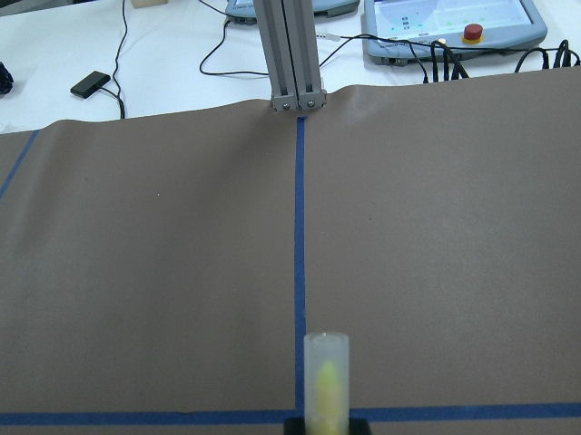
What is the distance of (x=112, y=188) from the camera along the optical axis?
0.52 m

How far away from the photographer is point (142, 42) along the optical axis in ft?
3.16

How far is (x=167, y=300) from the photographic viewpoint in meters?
0.41

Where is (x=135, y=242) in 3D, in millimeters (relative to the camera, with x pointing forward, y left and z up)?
(460, 170, -29)

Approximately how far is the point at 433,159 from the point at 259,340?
27.0 cm

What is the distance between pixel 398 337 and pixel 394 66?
556mm

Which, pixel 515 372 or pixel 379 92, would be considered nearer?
pixel 515 372

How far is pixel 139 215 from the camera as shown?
48.4cm

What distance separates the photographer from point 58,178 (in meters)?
0.55

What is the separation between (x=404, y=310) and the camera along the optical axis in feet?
1.20

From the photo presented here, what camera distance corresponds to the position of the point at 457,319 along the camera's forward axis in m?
0.35

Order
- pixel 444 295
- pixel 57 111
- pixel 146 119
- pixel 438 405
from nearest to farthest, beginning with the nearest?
pixel 438 405 < pixel 444 295 < pixel 146 119 < pixel 57 111

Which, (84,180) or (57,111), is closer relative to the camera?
(84,180)

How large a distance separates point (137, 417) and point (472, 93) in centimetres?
50.6

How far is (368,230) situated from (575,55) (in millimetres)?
456

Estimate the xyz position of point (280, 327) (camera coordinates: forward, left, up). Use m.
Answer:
(0.373, 0.009, -0.100)

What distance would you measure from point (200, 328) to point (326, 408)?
0.861 ft

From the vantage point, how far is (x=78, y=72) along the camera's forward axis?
3.029 ft

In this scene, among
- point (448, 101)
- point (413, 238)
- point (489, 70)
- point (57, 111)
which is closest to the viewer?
point (413, 238)

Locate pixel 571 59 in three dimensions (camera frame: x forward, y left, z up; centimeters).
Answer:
(60.5, -40.8, 22.8)

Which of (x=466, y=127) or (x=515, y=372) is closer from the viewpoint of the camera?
(x=515, y=372)

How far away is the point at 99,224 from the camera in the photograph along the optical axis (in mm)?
485

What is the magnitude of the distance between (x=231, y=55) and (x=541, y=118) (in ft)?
2.01
